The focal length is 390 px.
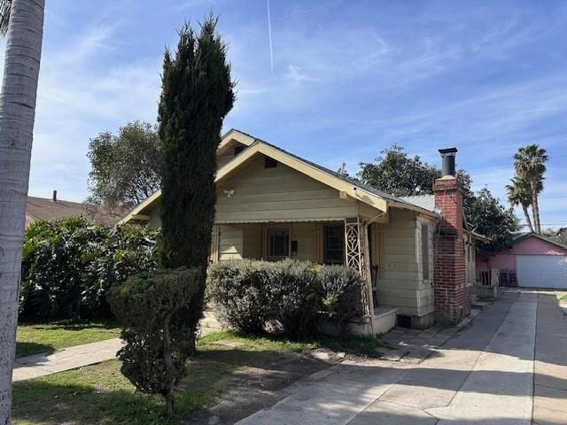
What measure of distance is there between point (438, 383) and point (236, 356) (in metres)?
3.13

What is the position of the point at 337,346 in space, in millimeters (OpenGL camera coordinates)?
(998, -2500, -7258)

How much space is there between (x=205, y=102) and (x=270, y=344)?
14.7ft

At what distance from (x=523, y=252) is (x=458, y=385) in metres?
26.3

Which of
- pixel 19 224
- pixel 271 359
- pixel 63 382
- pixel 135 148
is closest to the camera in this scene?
pixel 19 224

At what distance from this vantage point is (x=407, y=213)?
967 cm

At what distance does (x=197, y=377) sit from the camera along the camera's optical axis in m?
5.27

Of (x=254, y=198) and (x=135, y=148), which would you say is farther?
(x=135, y=148)

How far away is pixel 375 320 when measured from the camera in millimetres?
8203

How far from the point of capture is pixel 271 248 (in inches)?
450

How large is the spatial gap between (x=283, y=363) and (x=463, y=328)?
20.1ft

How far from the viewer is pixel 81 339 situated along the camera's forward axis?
7477 mm

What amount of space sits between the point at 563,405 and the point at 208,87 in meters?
6.54

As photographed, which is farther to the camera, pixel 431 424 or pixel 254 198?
pixel 254 198

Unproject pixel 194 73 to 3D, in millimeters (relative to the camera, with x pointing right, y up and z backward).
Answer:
(-1441, 2243, -6305)

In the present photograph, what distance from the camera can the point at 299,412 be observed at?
421 cm

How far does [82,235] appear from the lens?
1042cm

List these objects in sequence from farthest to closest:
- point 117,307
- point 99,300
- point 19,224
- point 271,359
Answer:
point 99,300 > point 271,359 > point 117,307 > point 19,224

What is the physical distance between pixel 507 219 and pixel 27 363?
27.5m

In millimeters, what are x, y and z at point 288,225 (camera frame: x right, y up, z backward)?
(139, -365, -11086)

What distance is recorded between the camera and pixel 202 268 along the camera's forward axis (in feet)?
20.7

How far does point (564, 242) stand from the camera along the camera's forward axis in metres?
33.5

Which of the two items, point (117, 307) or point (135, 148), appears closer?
point (117, 307)
